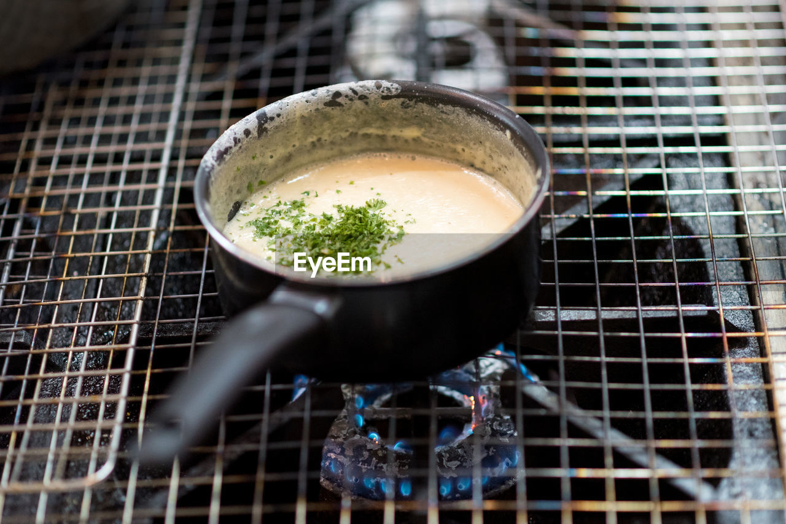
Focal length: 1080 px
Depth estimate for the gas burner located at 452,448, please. 56.3 cm.
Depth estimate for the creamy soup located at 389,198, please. 57.6 cm.
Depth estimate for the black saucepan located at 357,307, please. 45.9 cm.
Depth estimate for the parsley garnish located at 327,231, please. 53.8 cm.
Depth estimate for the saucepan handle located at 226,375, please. 42.2 cm.
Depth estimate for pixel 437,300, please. 46.6 cm.
